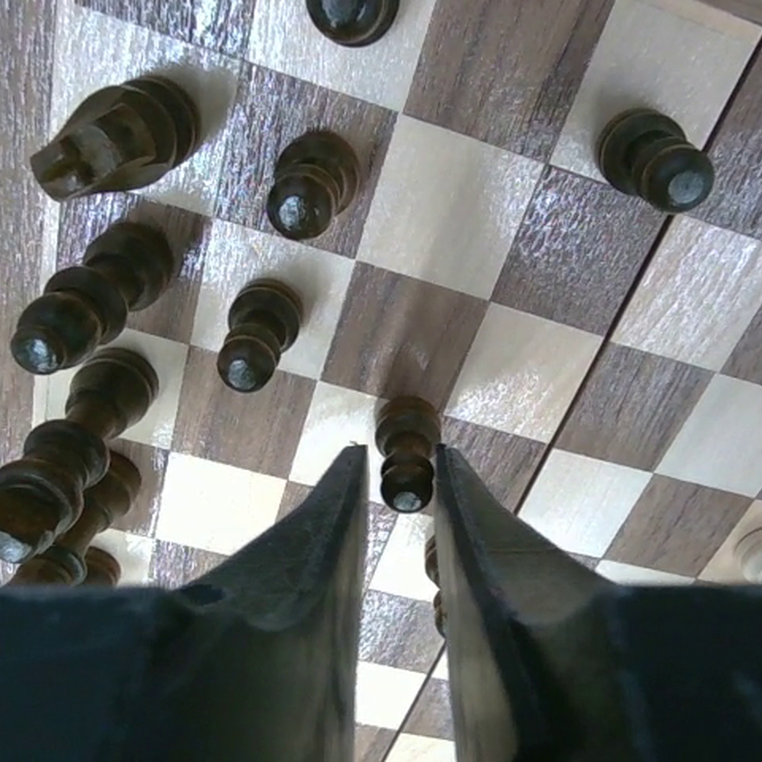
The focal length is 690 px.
[request] Side offset from my fingertips to the dark pawn at (653, 165)? No need to be exact.
[reply] right 4 centimeters
